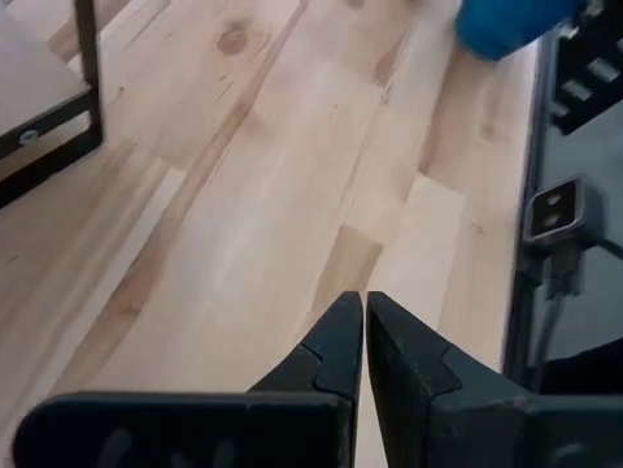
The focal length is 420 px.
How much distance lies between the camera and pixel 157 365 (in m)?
0.20

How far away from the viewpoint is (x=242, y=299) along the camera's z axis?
0.743ft

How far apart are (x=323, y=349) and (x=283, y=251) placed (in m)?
0.17

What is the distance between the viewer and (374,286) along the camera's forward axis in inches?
10.12

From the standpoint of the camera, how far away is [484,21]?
1.168ft

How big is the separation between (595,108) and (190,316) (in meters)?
0.72

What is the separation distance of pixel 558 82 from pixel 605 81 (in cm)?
6.3

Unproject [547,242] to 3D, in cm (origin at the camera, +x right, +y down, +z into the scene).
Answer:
(16.7, 0.6, 28.9)

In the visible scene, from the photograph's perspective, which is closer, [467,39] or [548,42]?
[467,39]

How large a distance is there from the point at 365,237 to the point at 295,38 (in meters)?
0.16

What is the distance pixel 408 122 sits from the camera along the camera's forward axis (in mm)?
321

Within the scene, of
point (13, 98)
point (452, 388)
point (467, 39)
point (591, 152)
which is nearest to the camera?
point (452, 388)

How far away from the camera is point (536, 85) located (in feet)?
1.32

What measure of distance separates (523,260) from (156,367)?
25.7 centimetres

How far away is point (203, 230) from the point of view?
0.766 feet

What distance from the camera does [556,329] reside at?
26.8 centimetres

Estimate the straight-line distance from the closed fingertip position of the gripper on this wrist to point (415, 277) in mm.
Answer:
170

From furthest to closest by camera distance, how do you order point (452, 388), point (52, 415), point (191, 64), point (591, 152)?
point (591, 152) > point (191, 64) > point (452, 388) > point (52, 415)

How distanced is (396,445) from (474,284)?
0.23m

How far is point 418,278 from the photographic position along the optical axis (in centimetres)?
27.0

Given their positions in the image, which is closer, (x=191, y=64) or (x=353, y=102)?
(x=191, y=64)

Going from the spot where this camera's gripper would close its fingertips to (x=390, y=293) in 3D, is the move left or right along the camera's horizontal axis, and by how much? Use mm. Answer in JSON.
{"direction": "right", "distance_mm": 34}

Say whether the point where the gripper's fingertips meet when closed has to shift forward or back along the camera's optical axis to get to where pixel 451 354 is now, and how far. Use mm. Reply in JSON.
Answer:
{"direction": "back", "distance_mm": 40}

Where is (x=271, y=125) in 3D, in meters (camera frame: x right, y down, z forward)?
(-0.025, -0.070, 0.276)

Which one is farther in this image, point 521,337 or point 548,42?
point 548,42

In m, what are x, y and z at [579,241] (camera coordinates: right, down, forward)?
(0.179, 0.005, 0.271)

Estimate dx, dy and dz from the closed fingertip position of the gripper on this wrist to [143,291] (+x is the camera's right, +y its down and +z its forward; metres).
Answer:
(-0.098, 0.009, 0.103)
